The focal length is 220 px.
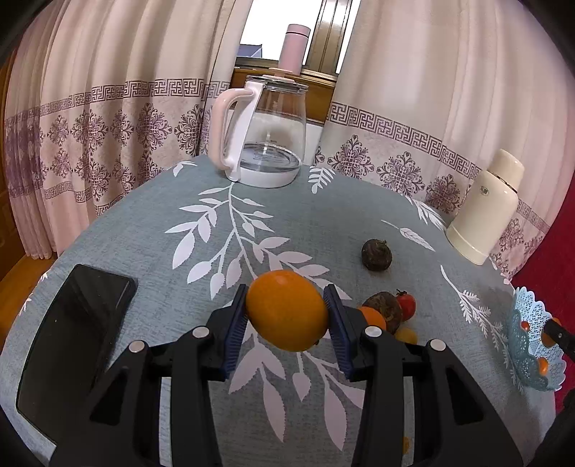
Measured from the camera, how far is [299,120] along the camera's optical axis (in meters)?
0.355

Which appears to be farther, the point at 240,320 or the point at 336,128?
the point at 336,128

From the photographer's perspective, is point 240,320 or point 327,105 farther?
point 327,105

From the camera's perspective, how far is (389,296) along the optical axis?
187 mm

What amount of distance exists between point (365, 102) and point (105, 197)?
2.722 feet

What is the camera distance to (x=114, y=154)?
1.714ft

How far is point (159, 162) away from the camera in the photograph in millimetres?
532

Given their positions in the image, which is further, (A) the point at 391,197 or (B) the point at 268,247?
(A) the point at 391,197

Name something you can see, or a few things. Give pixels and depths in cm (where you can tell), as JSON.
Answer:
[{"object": "black phone", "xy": [77, 323]}, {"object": "dark fruit", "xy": [376, 254], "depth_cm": 25.1}, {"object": "glass kettle", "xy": [265, 140]}, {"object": "basket", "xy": [532, 320]}]

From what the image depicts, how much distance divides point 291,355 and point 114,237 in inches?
8.49

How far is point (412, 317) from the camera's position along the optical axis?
205 mm

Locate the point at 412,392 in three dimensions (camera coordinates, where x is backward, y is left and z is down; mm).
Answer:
(-130, -108, 134)

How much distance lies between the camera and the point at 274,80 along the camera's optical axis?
278 millimetres

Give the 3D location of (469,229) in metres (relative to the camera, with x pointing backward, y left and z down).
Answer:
(-0.344, -0.383, -0.012)

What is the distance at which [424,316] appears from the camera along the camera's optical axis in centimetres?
20.7

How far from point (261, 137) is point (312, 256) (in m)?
0.222

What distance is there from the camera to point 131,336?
0.124m

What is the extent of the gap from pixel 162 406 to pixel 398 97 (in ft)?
2.211
